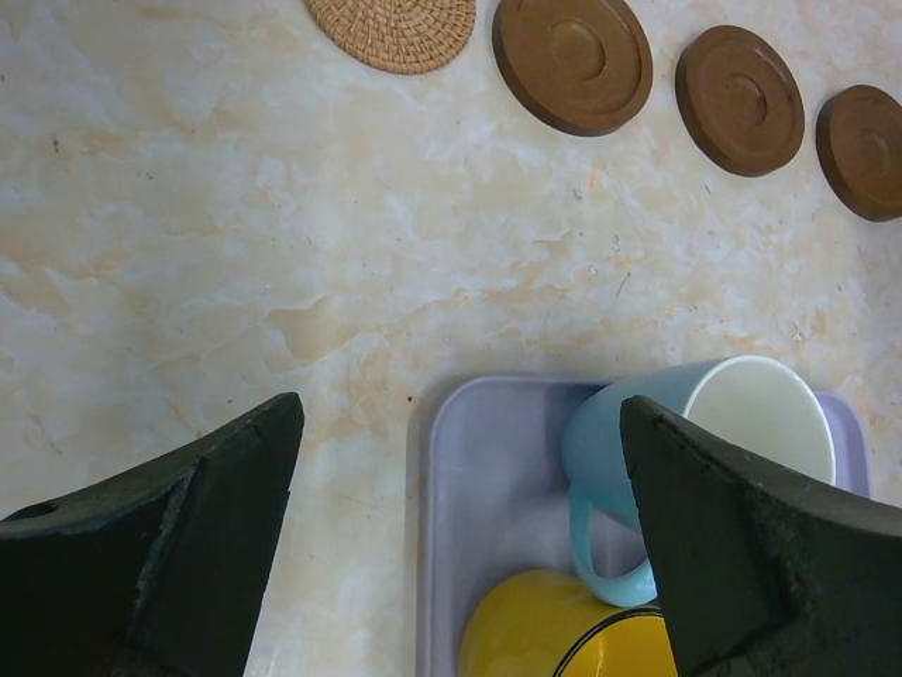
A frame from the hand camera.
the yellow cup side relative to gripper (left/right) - Right.
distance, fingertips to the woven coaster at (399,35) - 9.5 inches.
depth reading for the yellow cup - 8.4 inches.
